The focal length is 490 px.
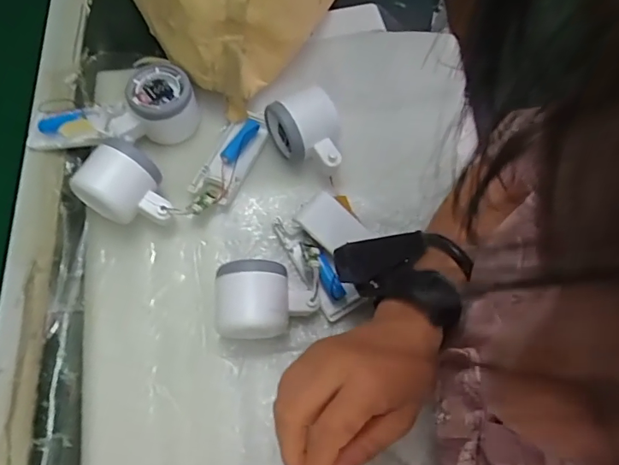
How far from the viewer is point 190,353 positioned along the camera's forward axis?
40.4cm

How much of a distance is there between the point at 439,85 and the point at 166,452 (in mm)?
512

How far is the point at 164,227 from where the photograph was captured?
17.11 inches

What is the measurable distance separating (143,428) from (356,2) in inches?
19.00

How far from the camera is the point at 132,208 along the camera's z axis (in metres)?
0.41

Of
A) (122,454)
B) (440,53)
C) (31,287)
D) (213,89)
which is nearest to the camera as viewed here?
(122,454)

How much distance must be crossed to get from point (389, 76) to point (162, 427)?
458mm

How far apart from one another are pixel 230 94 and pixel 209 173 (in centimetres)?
7.9

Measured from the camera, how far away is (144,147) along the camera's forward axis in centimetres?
47.5

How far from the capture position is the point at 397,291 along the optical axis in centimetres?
35.9

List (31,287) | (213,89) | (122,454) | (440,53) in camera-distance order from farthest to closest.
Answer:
1. (440,53)
2. (213,89)
3. (31,287)
4. (122,454)

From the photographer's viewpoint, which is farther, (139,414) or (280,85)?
(280,85)

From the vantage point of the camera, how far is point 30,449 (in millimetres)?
375

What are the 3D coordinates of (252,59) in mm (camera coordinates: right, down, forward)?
(-54, -165, 465)

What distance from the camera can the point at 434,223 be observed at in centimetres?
42.9

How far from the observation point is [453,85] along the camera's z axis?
62.2cm

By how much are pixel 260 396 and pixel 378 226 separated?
179 mm

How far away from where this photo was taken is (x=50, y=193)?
455 mm

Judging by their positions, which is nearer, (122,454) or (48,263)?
(122,454)

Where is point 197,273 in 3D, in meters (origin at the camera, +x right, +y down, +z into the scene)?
(-0.098, 0.036, 0.426)

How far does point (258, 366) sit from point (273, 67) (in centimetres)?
28.9

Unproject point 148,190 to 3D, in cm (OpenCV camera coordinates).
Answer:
(-13.8, -3.6, 41.6)
